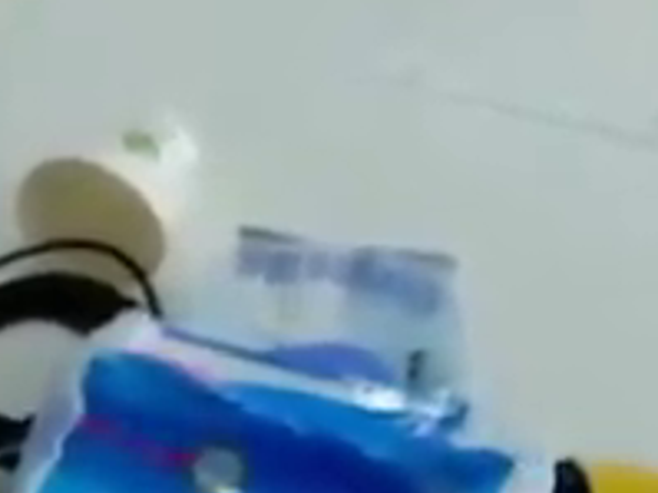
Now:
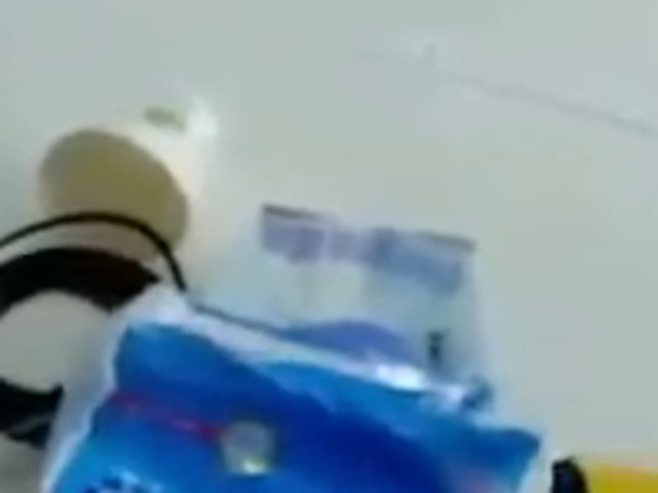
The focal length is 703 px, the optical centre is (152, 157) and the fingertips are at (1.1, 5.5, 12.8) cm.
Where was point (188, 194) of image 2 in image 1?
[163, 220]
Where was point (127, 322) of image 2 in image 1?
[94, 350]
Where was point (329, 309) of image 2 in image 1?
[306, 330]
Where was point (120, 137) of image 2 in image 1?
[96, 164]
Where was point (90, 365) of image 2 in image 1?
[59, 394]
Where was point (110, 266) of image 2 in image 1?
[87, 292]
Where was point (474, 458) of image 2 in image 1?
[448, 478]
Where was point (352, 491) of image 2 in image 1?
out of view
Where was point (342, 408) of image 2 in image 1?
[311, 432]
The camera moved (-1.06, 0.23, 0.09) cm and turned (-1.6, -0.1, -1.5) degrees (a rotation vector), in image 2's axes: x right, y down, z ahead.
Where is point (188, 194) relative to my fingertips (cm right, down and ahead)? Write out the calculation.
Same point in image 1: (163, 220)
Lens distortion: small
With the camera's turn undone = (163, 220) rotated by (1.6, 0.1, 1.5) degrees = (163, 201)
Shift in x = 163 - 188 = -25 px
Pixels from centre = 163 - 152 = 11 px
Depth = (focal length × move right - pixels from centre × move ahead) / shift = (703 × (-1.06) - 11 × 0.09) / (-25) = (-745.18 - 0.99) / (-25) = -746.17 / (-25) = 29.8 cm
Right of the camera = (x - centre x) × depth / focal length = (188 - 152) × 29.8 / 703 = 1.5 cm
Down from the camera = (y - centre y) × depth / focal length = (194 - 157) × 29.8 / 703 = 1.6 cm
From the fingertips = (right, down, depth) - fingertips = (1.5, 1.6, 29.8) - (1.1, 5.5, 12.8) = (0.4, -3.9, 17.0) cm
Between the fingers? no
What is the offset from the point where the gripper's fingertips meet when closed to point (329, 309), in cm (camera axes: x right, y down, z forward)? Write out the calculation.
Same point in image 1: (306, 330)
Lens distortion: small
With the camera's turn undone = (306, 330) rotated by (1.6, 0.1, 1.5) degrees = (302, 313)
Shift in x = 302 - 329 = -27 px
Pixels from centre = 302 - 152 = 150 px
Depth = (focal length × move right - pixels from centre × move ahead) / shift = (703 × (-1.06) - 150 × 0.09) / (-27) = (-745.18 - 13.5) / (-27) = -758.68 / (-27) = 28.1 cm
Right of the camera ≈ 7.3 cm
Down from the camera ≈ 6.3 cm
From the fingertips = (right, down, depth) - fingertips = (7.3, 6.3, 28.1) - (1.1, 5.5, 12.8) = (6.2, 0.8, 15.3) cm
Between the fingers? no
